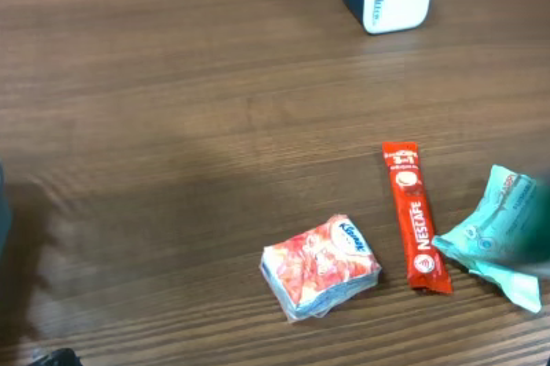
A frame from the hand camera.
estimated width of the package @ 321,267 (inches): 3
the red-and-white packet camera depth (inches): 13
